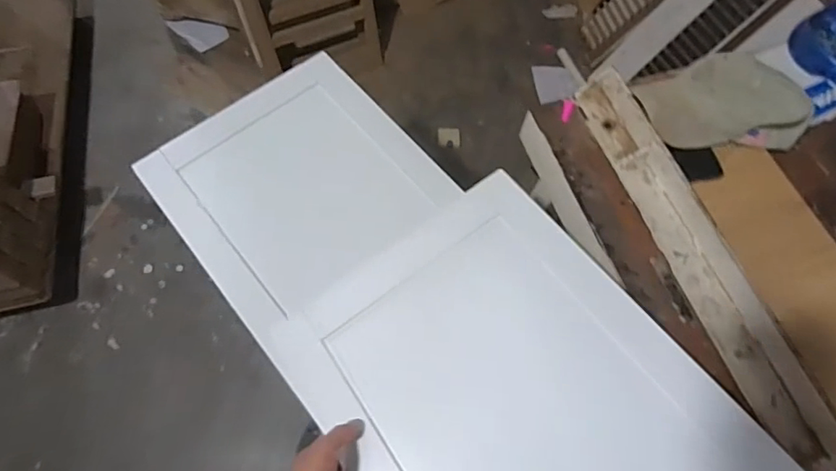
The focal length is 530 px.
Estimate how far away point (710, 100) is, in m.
0.802
